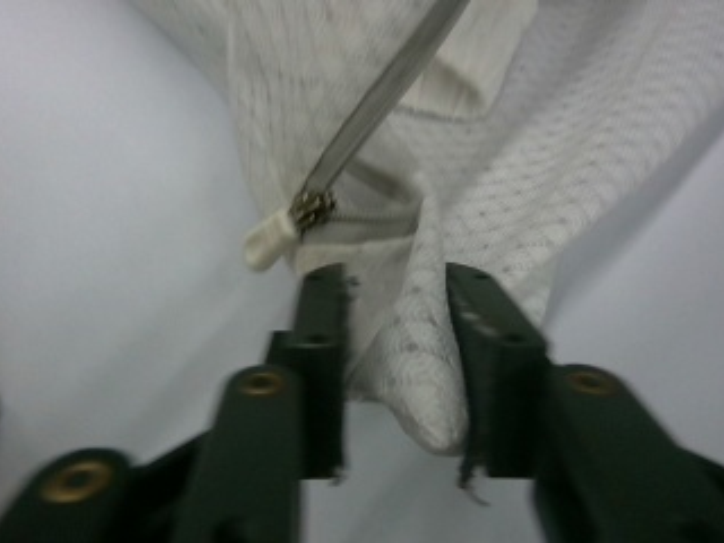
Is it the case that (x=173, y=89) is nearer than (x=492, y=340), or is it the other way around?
(x=492, y=340)

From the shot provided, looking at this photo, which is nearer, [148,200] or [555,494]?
[555,494]

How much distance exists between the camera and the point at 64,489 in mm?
54

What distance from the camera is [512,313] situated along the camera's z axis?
8.2 centimetres

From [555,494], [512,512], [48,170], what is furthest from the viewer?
[48,170]

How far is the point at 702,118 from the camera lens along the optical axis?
0.15m

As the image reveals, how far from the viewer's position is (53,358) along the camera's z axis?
0.459 ft

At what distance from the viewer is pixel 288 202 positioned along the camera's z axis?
116mm

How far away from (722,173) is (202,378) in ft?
0.56

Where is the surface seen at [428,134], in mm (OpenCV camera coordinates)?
(22, -45, 161)

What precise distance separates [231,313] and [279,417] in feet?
0.28

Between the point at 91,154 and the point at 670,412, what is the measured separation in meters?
0.19

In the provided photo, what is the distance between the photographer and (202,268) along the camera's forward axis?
149 mm

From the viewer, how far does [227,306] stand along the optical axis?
5.67 inches

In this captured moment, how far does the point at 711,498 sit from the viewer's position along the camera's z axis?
1.89 inches

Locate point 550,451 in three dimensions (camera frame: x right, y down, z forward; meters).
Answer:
(0.025, 0.024, 0.065)

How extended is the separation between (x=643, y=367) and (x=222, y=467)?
0.393 ft
